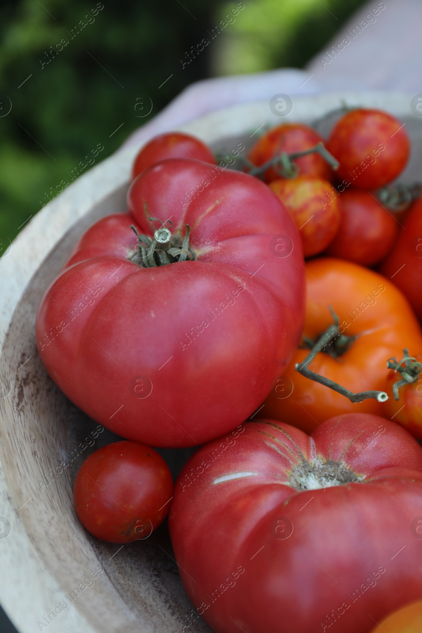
Prompt: Looking at the small red tomato at (123, 492), how wide is it?
Response: 3.3 cm.

Prompt: What's the depth of the small red tomato at (123, 492) in this frame?
Response: 23.2 cm.

